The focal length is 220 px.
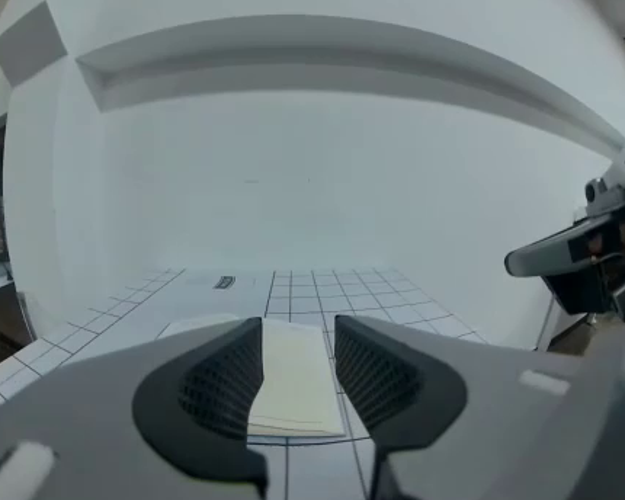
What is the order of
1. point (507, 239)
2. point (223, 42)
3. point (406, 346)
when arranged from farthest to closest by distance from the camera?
point (507, 239) → point (223, 42) → point (406, 346)

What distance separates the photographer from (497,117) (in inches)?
25.24

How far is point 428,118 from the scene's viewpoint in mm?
619

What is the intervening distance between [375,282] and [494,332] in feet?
2.729

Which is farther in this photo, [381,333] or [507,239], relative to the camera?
[507,239]

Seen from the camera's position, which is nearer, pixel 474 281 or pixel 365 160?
pixel 365 160

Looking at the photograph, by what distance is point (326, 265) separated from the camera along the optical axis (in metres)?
0.704

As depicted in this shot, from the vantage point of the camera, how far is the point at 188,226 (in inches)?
24.71

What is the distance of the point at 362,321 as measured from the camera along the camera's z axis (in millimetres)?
98

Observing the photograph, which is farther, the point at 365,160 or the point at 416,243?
the point at 416,243

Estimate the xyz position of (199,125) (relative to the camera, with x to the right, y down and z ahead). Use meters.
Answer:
(-0.346, -0.372, 0.553)

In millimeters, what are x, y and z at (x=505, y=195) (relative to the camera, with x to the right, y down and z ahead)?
(798, -196, 724)

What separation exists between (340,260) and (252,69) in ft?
2.217

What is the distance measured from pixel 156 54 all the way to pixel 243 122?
390 mm

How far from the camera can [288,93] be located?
55.8 cm

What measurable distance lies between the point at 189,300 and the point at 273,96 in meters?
0.613

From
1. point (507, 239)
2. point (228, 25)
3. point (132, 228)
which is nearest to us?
point (228, 25)

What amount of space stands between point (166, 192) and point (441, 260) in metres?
0.968

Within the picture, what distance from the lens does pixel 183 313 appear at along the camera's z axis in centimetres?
41.7

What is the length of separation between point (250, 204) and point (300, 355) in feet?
1.514

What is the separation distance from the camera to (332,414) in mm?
220

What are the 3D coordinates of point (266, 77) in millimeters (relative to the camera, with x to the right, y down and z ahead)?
(-139, -522, 536)

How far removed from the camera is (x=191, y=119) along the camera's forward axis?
0.544m
